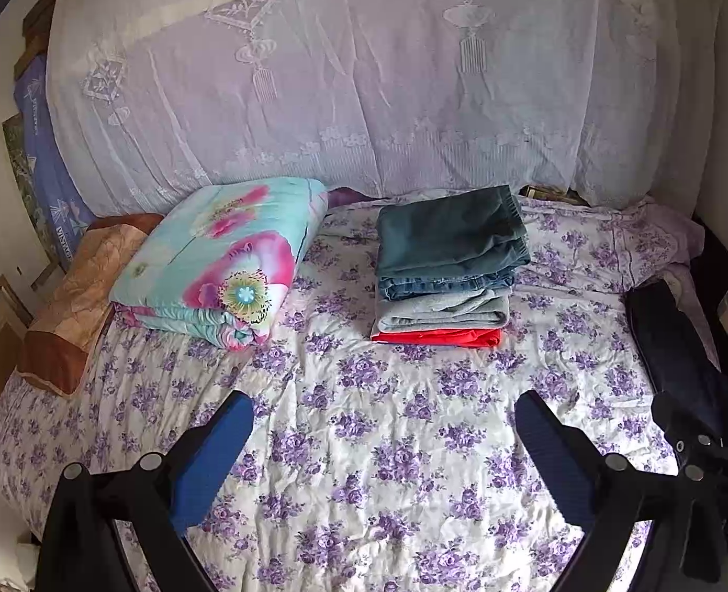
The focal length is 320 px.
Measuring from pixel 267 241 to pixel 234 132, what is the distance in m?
0.34

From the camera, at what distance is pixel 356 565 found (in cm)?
30.9

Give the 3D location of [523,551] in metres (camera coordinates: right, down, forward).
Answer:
(0.208, 0.342, 0.286)

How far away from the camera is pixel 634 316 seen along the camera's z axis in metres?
0.52

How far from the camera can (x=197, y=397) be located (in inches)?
19.57

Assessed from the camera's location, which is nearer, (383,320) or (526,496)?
(526,496)

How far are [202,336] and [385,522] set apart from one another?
1.539ft

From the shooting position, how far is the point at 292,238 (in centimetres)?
65.2

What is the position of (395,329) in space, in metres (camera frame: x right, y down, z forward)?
(0.054, 0.057, 0.541)

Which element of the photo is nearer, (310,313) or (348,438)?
(348,438)

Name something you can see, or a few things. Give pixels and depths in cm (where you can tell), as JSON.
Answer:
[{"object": "bed", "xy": [386, 485], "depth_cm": 38.9}, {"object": "folded floral quilt", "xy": [217, 260], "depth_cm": 58.1}, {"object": "lace curtain", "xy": [359, 76]}]

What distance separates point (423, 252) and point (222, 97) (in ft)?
2.01

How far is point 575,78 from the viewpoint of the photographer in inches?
17.08

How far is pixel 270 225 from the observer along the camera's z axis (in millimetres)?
638

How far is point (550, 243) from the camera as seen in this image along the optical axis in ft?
2.03

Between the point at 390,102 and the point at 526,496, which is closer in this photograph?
the point at 526,496

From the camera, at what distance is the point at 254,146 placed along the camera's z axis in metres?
0.72

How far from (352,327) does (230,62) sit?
0.67 meters
